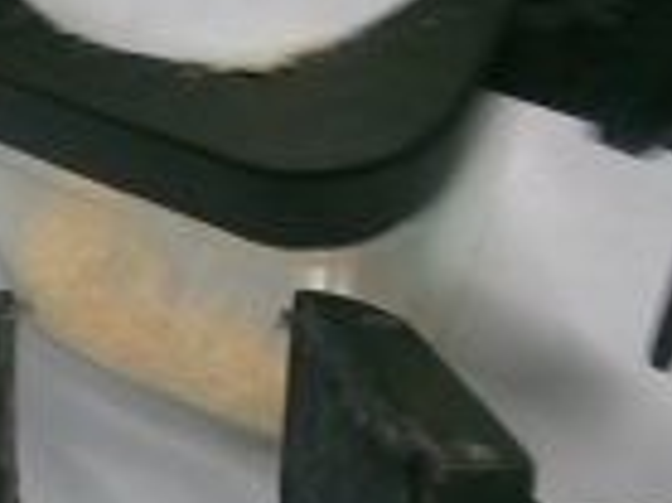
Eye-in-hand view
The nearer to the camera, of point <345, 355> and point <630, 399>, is point <345, 355>.
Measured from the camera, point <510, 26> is 11.5 centimeters away.
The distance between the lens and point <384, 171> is 10.6 centimeters.
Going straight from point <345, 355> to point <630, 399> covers 10.0 centimeters.
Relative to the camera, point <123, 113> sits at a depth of 10.8 centimeters.
